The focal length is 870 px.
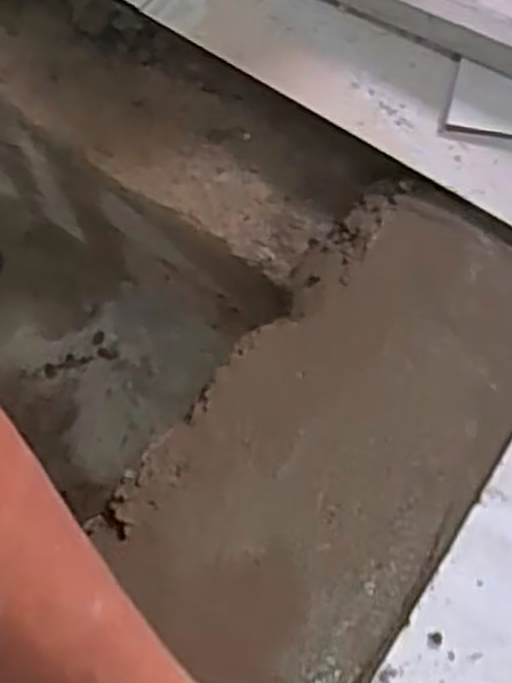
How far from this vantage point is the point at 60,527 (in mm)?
315

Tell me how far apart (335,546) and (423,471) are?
83 millimetres

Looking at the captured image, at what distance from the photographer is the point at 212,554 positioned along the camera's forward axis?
656 mm

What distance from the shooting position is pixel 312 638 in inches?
24.74

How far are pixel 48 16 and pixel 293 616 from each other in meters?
0.65

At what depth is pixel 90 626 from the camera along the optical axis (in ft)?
1.03

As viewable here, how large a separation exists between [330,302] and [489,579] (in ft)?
0.78

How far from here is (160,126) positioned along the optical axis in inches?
33.42

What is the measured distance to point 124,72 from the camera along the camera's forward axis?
0.88 meters

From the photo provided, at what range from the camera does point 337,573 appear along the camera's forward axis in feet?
2.11

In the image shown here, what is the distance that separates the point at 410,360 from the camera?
700mm

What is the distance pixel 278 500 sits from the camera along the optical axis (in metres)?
0.67

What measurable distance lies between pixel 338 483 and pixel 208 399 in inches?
4.69

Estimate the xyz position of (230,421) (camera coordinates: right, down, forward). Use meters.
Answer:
(-0.019, 0.059, 0.696)

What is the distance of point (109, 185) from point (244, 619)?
0.42 meters

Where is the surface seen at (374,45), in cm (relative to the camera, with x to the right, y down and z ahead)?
(11.4, -28.4, 79.6)

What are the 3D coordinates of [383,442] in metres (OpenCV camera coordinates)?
(0.097, 0.074, 0.677)

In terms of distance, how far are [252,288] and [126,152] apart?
180mm
